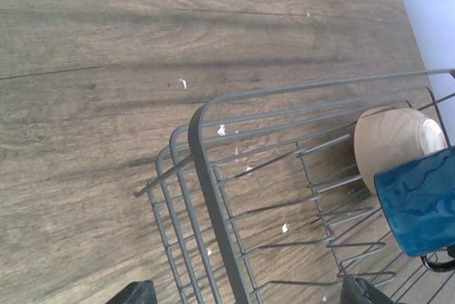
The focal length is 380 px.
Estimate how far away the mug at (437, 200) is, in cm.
33.8
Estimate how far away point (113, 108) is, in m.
0.281
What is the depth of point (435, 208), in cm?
32.5
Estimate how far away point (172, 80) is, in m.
0.320
